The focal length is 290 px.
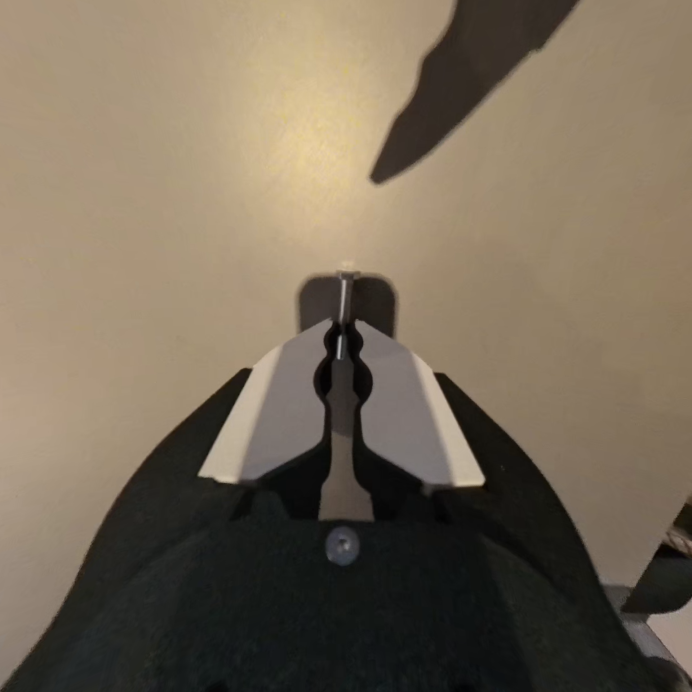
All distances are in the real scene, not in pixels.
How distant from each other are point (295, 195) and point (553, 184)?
0.371 feet

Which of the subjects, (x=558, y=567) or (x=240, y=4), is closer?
(x=558, y=567)

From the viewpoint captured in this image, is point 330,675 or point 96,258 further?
point 96,258

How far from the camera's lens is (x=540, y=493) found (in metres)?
0.062

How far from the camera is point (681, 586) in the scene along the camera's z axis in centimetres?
31.9

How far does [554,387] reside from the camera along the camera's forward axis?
164mm

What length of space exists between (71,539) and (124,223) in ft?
0.672

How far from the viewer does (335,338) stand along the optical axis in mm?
124

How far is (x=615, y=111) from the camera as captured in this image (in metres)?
0.119

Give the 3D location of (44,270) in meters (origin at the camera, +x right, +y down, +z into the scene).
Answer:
(-0.136, -0.034, 0.131)

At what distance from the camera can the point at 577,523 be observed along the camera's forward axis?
202 millimetres

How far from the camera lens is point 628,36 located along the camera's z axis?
0.111 metres

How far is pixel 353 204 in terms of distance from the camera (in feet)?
0.418

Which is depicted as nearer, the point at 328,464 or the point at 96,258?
the point at 328,464

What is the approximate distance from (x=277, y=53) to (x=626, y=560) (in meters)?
0.375

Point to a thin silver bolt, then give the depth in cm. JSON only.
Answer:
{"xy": [344, 299], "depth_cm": 13.5}

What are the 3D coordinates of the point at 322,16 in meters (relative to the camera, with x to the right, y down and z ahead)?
(-0.009, -0.119, 0.105)
